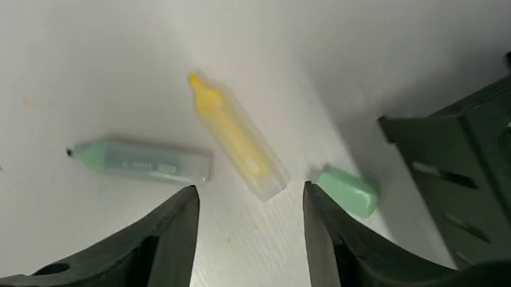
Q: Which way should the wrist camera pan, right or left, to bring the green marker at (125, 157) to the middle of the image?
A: left
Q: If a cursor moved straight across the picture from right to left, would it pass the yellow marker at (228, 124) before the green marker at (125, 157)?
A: yes
